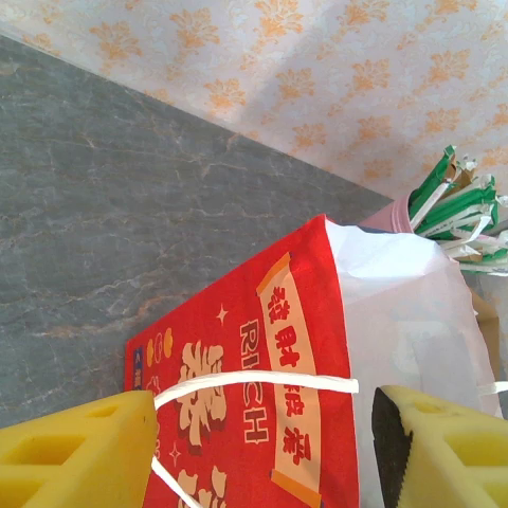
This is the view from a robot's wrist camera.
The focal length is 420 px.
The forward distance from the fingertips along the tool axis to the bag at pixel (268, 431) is 7 centimetres.
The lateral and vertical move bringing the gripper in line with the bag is 0 centimetres right and 8 centimetres down.
